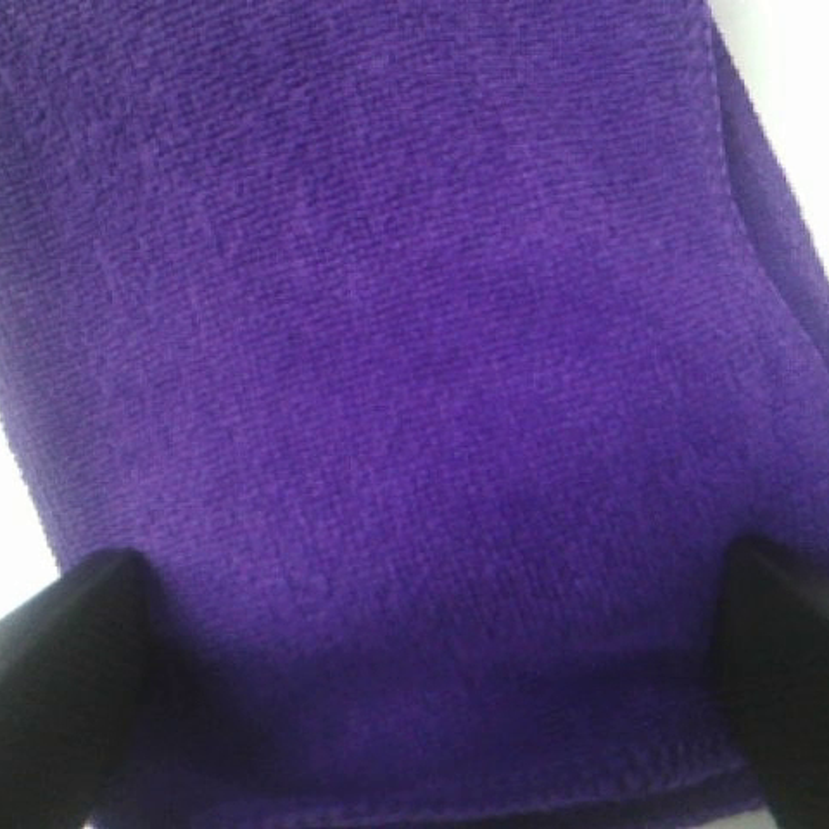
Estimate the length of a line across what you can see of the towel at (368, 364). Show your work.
Real size ~ 11.1 cm
Edge pixels: (28, 483), (800, 214)
Size in pixels = sqrt((800 - 28)**2 + (483 - 214)**2) = 818 px
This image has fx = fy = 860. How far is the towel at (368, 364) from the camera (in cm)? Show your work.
Distance from the camera = focal length * real size / size in pixels = 860 * 11.1 / 818 = 11.7 cm
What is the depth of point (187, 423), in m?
0.109
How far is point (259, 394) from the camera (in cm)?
10.8
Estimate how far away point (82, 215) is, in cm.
10.9
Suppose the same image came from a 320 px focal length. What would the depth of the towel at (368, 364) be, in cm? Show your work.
Distance from the camera = focal length * real size / size in pixels = 320 * 11.1 / 818 = 4.3 cm
